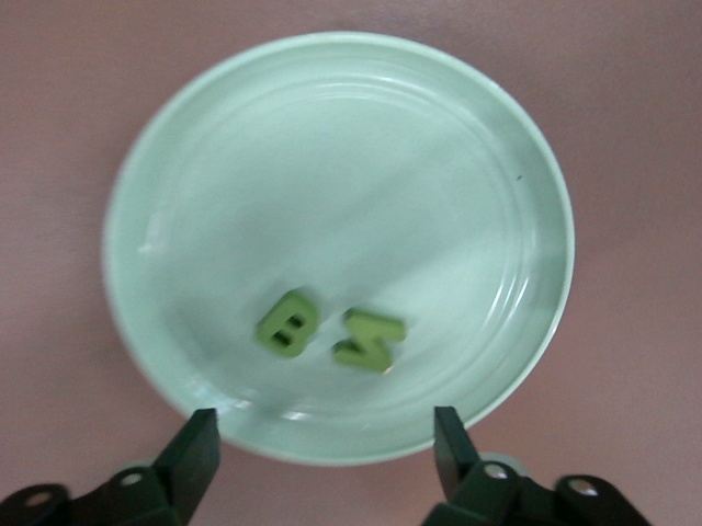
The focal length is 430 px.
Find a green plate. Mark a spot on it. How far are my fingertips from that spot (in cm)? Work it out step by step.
Where the fingertips would meet: at (325, 419), depth ≈ 16.4 cm
Green plate: at (354, 170), depth ≈ 18.5 cm
Ahead = object depth − fingertip depth = 18.5 − 16.4 = 2.1 cm
Right of the fingertips ≈ 1.1 cm
Down from the fingertips ≈ -10.1 cm
Distance = √(ahead² + right² + down²) = √(2.1² + 1.1² + (-10.1)²) = 10.4 cm
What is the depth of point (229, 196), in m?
0.19
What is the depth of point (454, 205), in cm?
19.2
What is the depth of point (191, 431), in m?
0.13
